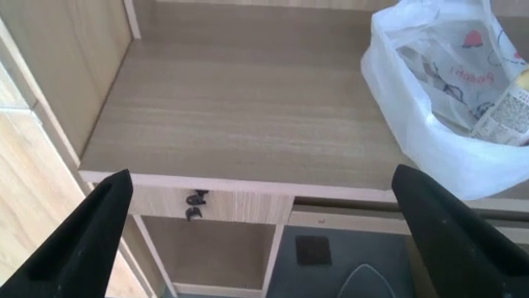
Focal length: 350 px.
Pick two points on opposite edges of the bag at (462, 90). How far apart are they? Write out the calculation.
True size ≈ 19.4 cm
Edges: (389, 127), (523, 60)
Size in pixels = sqrt((523 - 389)^2 + (127 - 60)^2) = 150 px
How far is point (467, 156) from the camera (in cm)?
37.0
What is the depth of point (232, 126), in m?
0.496
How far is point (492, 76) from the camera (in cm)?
49.9
